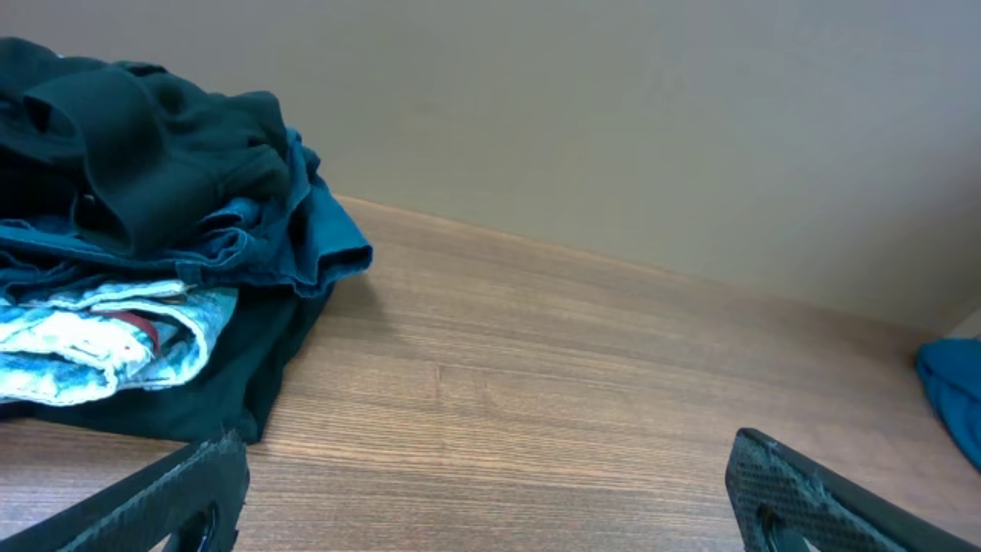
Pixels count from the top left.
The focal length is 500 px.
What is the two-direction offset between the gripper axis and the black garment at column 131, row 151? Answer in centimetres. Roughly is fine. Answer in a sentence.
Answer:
In the gripper frame, pointing the fingers straight at the black garment at column 131, row 151 calls for a shift of 18 cm left and 2 cm up.
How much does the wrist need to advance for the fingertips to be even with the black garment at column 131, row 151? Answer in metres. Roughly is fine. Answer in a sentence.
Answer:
The remaining forward travel before the fingers are even with the black garment at column 131, row 151 is 0.18 m.
